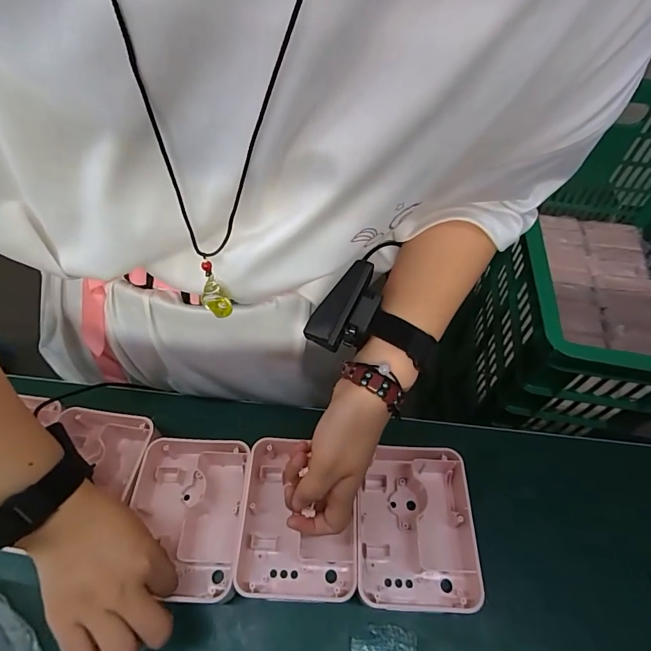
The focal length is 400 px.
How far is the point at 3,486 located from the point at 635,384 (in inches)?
22.77

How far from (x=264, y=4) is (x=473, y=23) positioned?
7.6cm

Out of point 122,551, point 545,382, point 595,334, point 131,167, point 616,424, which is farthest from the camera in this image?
point 595,334

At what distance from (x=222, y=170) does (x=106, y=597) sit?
0.925 feet

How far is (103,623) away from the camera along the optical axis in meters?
0.263

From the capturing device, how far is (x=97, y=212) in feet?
0.676

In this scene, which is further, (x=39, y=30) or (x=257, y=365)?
(x=257, y=365)

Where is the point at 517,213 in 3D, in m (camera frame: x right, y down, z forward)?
(0.149, -0.087, 0.313)

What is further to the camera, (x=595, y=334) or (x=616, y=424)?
(x=595, y=334)

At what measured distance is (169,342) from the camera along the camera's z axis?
35.2 cm

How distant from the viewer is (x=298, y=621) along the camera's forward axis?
1.111ft

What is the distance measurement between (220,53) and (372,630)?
40.4 cm

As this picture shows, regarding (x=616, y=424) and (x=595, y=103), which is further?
(x=616, y=424)

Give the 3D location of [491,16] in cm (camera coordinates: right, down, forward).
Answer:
(6.0, -11.2, 14.7)

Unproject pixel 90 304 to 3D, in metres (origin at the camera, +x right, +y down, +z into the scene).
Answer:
(-0.205, -0.018, 0.353)

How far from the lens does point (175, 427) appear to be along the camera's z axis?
470mm

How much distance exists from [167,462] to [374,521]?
21.0cm

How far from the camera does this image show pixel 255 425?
0.452m

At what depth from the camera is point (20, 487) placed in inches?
10.46

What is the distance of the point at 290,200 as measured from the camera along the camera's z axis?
0.202m

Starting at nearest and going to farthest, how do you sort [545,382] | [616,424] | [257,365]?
[257,365]
[545,382]
[616,424]

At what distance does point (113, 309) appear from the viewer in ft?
1.114

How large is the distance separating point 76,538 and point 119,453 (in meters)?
0.143
